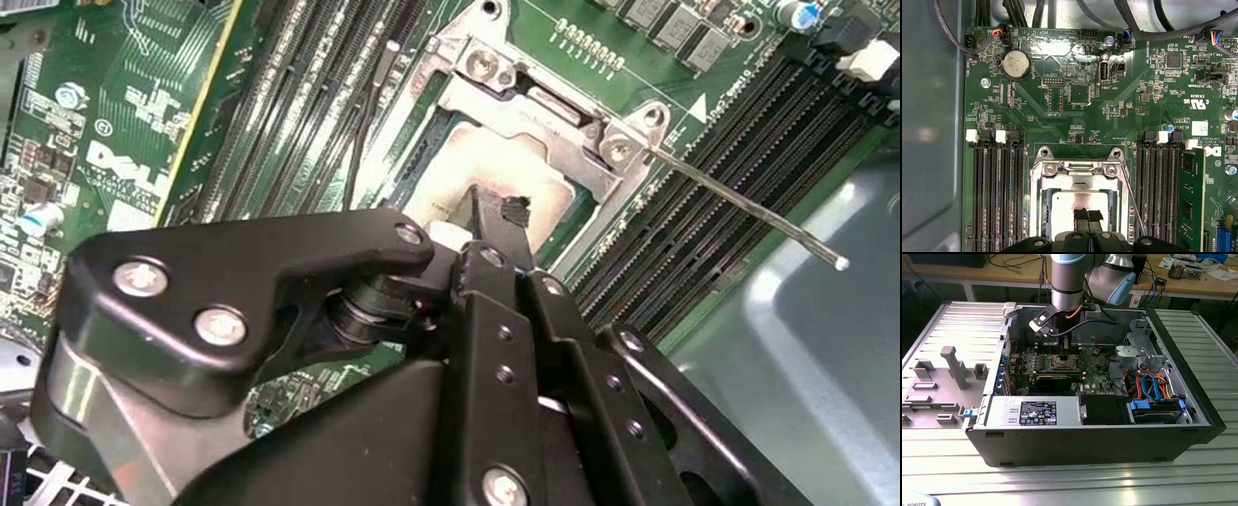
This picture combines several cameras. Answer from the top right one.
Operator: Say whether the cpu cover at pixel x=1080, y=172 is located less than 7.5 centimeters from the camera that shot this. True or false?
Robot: False
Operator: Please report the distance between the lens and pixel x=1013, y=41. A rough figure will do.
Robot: ~18 centimeters
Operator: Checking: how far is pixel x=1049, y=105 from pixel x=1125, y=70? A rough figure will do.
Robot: ~6 centimeters
